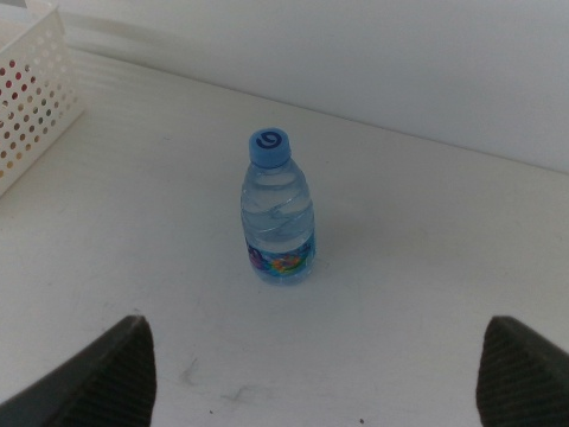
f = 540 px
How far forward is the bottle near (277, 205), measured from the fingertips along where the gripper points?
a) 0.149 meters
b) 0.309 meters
b
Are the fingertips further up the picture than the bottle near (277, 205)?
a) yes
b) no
b
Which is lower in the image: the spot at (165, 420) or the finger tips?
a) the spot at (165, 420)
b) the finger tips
a
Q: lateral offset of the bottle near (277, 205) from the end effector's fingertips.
0.015 meters to the left
